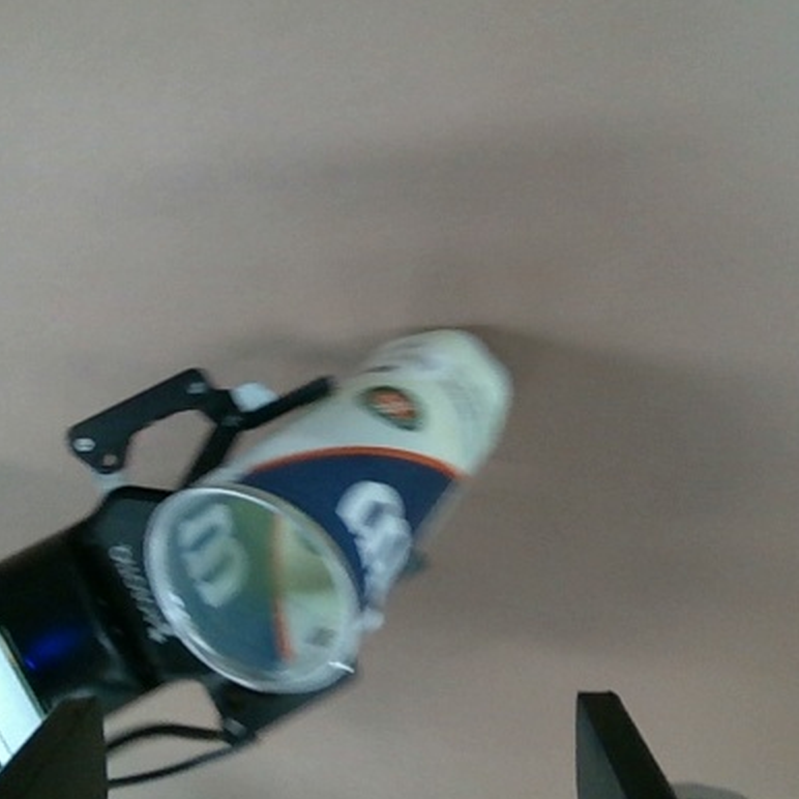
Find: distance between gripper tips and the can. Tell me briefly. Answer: 4.5 in, roughly.
